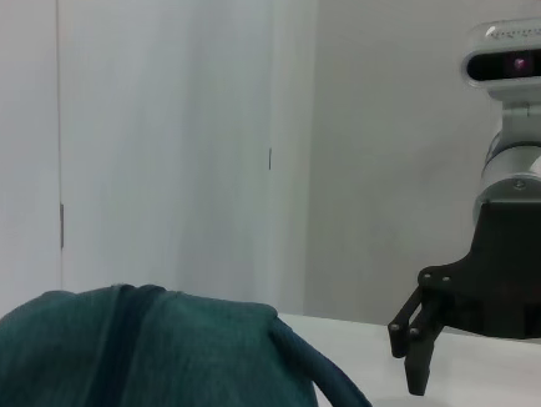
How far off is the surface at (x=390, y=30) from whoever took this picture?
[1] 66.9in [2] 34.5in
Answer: 1
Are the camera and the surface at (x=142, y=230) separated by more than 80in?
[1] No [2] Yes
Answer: 1
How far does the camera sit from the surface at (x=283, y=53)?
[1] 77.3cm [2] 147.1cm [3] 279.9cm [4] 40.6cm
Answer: 2
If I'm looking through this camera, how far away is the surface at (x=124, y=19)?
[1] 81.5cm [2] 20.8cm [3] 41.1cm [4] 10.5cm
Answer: 1
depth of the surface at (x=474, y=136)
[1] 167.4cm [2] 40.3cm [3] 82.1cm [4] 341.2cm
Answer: 1
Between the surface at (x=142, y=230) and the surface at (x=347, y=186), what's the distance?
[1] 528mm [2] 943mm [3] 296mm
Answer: 2
